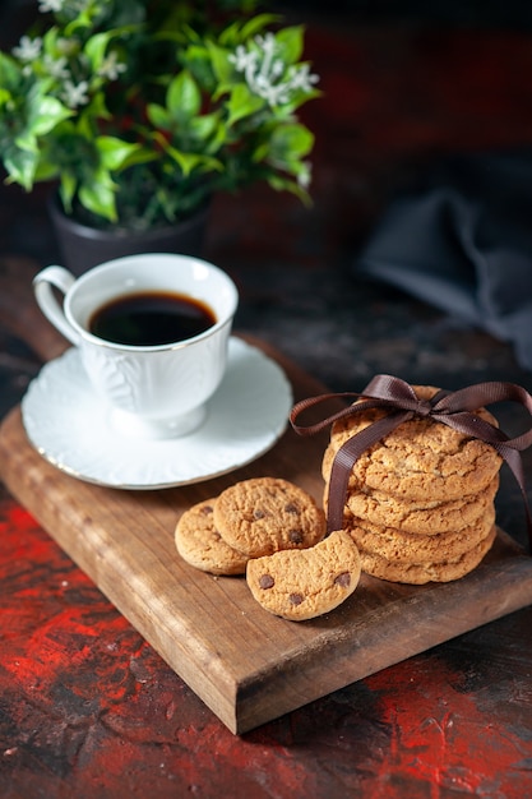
real length of the white saucer at <167, 458> (inches) ... 5.2
the black flower pot at <121, 241> length (inches) ... 3.2
the coffee cup rim at <146, 287> vs the black coffee in cup at <151, 318> bigger ... coffee cup rim
the white teacup at <146, 368>_width (inches) ... 4.0
